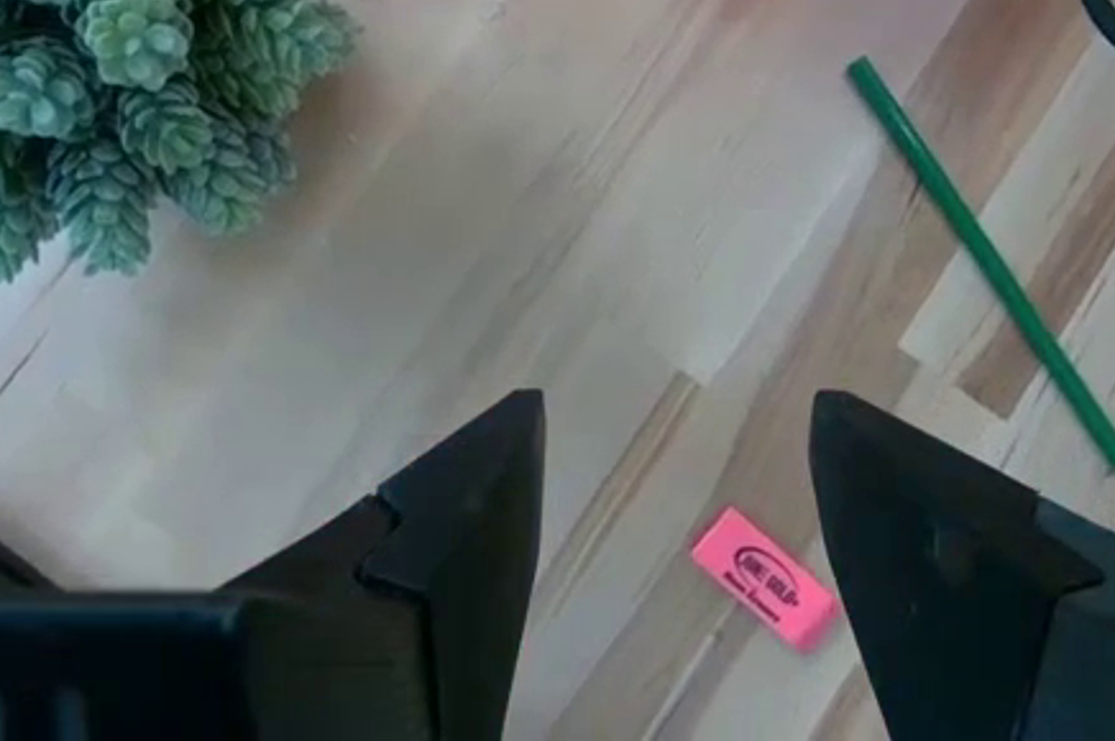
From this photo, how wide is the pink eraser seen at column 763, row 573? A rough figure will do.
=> about 0.02m
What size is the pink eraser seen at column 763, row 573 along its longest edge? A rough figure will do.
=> about 0.05m
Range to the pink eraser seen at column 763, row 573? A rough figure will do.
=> about 0.27m
